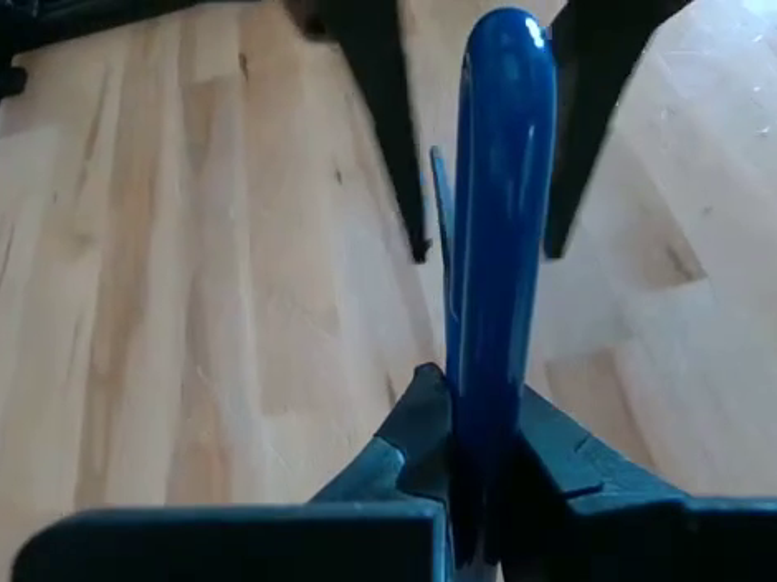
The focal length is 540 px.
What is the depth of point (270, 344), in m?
0.266
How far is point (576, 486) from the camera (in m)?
0.061
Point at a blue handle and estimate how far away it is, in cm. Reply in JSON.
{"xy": [508, 108], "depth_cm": 5.9}
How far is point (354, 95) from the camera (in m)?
0.346
